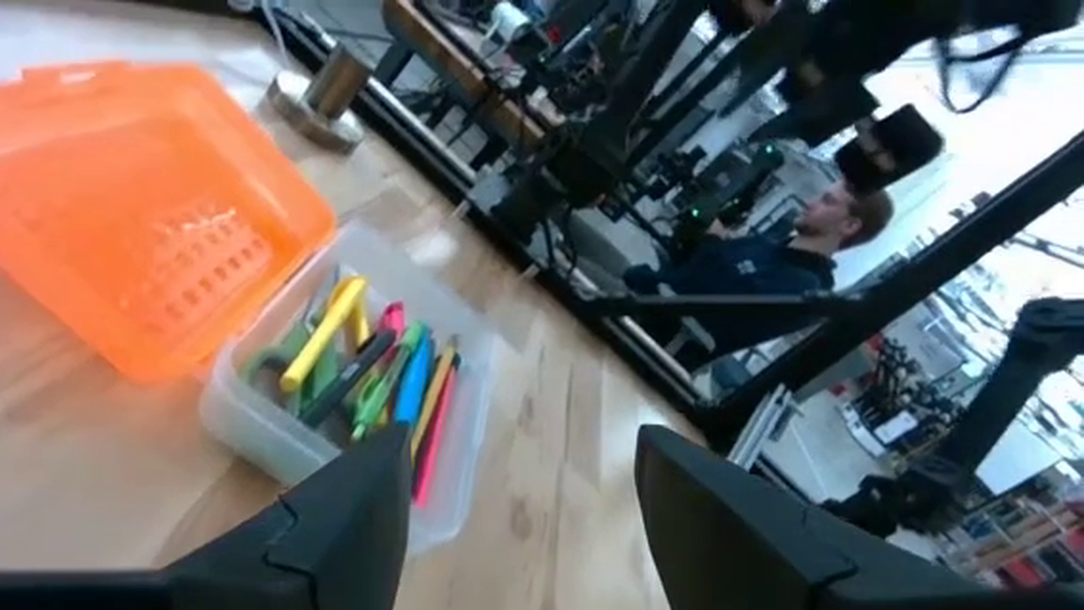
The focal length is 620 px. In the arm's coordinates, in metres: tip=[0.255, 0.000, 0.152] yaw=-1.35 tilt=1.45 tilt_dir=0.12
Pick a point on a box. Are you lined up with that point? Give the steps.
Box: pixel (362, 391)
Spot straight below the gripper: below the image
Gap right in the image ≈ 0.016 m
Gap up in the image ≈ 0.191 m
Image right, in the arm's axes = (cos(yaw), sin(yaw)) = (cos(-1.35), sin(-1.35)) = (0.219, -0.976)
Image up, in the arm's axes = (-sin(yaw), cos(yaw)) = (0.976, 0.219)
Move = gap right × image right + gap up × image up = 0.016 × (0.219, -0.976) + 0.191 × (0.976, 0.219) = (0.190, 0.026) m
Target = tip + move = (0.255, 0.000) + (0.190, 0.026) = (0.445, 0.026) m
Distance to move = √(0.190² + 0.026²) = 0.192 m
Lined up (within 0.02 m)? 0.192 ≥ 0.02, so no
